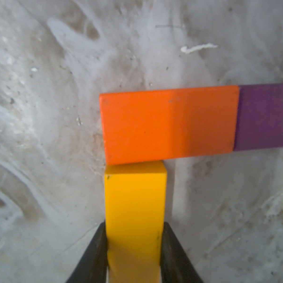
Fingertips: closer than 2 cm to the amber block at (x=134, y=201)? no
